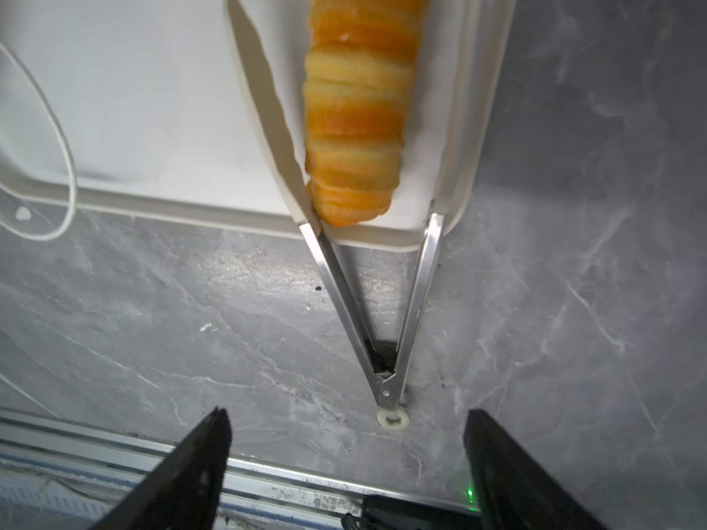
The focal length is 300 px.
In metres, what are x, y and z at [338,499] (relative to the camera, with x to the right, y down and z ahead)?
(-0.014, 0.198, 0.274)

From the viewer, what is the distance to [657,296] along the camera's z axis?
18.3 cm

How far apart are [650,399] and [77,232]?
16.20 inches

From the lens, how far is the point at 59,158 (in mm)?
186

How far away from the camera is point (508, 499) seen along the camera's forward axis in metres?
0.066

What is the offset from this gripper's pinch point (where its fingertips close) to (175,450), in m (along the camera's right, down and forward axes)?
(-0.043, -0.002, -0.018)

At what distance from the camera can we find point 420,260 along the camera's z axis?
176mm

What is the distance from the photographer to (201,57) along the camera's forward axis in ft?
0.509

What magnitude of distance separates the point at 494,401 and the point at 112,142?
30.3cm

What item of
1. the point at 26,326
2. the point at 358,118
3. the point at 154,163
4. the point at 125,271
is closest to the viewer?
the point at 358,118

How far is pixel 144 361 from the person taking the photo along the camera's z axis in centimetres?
24.2

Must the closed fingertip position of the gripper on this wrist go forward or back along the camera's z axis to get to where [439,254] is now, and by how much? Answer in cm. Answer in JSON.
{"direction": "forward", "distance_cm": 9.0}

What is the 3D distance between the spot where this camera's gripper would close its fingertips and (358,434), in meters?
0.172

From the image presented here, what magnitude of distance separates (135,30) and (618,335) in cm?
33.0

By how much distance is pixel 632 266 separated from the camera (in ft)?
0.584

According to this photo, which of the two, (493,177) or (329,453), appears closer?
(493,177)

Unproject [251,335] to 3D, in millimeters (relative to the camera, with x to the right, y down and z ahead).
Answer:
(-77, 49, 222)

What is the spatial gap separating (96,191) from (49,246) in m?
0.065

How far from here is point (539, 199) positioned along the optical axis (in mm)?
169

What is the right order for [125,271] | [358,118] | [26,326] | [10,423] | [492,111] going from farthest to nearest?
[10,423] > [26,326] > [125,271] > [492,111] > [358,118]

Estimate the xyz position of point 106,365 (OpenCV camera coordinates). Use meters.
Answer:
(-0.210, 0.080, 0.248)

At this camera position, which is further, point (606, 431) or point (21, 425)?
point (21, 425)

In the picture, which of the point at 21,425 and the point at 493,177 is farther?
the point at 21,425

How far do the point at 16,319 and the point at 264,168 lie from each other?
257 millimetres

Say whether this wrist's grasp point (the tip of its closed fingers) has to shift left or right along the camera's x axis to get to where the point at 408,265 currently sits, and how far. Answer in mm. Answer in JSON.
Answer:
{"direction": "right", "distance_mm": 39}

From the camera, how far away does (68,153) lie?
0.172m

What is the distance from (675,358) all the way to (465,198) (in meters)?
0.172
